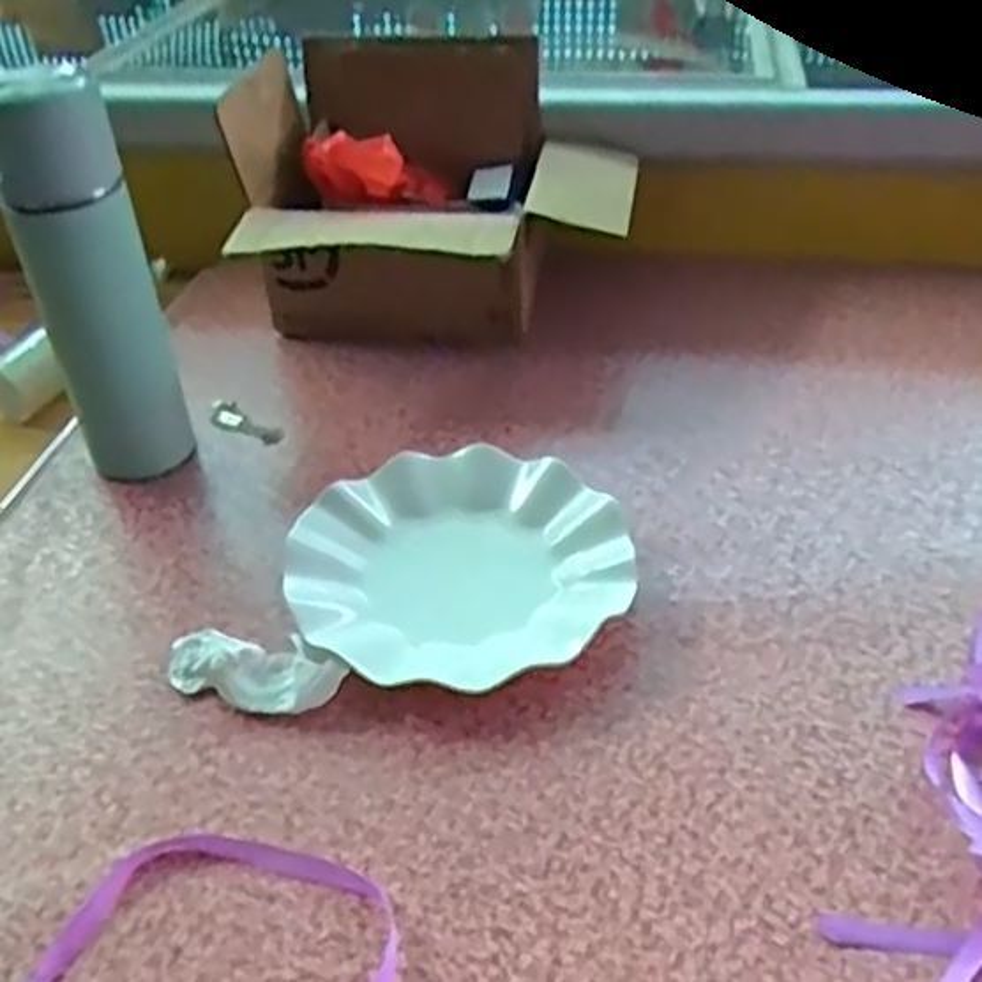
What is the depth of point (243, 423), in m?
0.70
